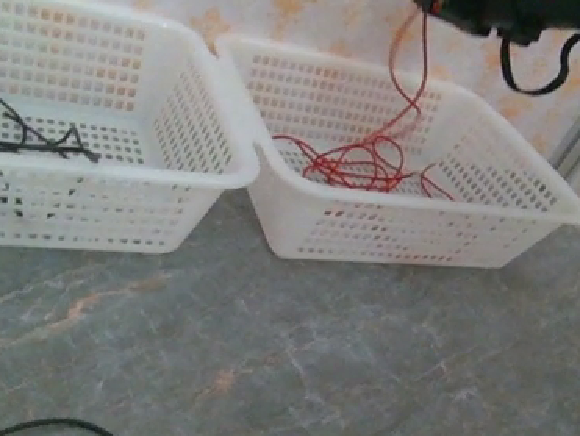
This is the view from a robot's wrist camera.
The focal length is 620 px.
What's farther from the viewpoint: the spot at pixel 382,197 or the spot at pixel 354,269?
That's the spot at pixel 354,269.
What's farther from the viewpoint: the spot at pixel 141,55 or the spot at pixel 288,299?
That's the spot at pixel 141,55.
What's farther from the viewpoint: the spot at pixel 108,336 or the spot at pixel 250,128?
That's the spot at pixel 250,128.
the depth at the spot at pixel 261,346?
That's 18.1 in.
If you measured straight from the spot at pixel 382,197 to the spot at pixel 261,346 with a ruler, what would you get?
5.8 in
